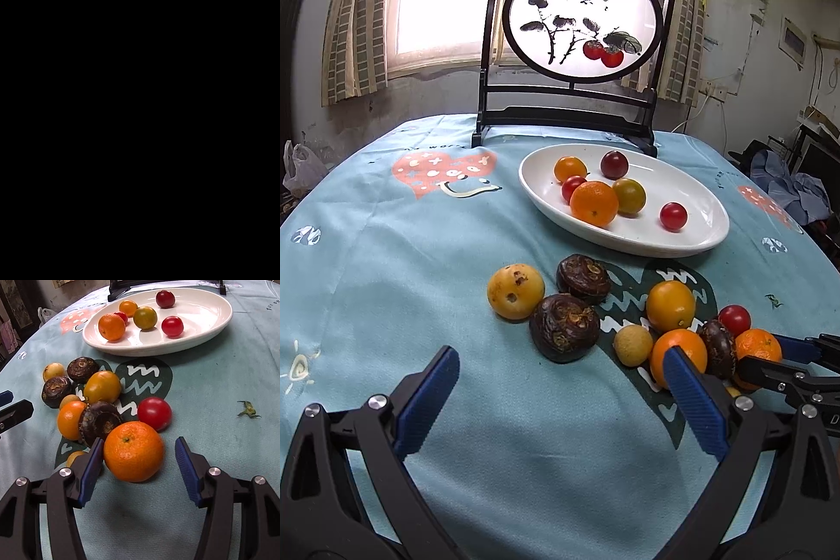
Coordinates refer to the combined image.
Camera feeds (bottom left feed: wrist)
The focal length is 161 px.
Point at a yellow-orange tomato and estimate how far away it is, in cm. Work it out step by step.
Position in the image: (102, 387)
Opposite edges: (84, 387), (121, 387)
Size in pixels = 121 - 84 = 37 px
Real size ≈ 3.8 cm
Depth = focal length · real size / size in pixels = 161 · 3.8 / 37 = 16.5 cm
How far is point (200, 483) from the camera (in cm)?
6.9
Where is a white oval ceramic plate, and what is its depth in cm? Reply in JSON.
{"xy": [205, 333], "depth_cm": 15.5}
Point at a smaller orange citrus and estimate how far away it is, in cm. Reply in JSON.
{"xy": [69, 418], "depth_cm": 13.6}
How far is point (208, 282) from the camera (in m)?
0.41
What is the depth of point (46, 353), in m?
0.31
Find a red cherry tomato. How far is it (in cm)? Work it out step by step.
Position in the image: (155, 412)
Opposite edges: (140, 403), (171, 422)
Size in pixels = √((171 - 140)² + (422 - 403)²) = 36 px
Real size ≈ 3.1 cm
Depth = focal length · real size / size in pixels = 161 · 3.1 / 36 = 13.9 cm
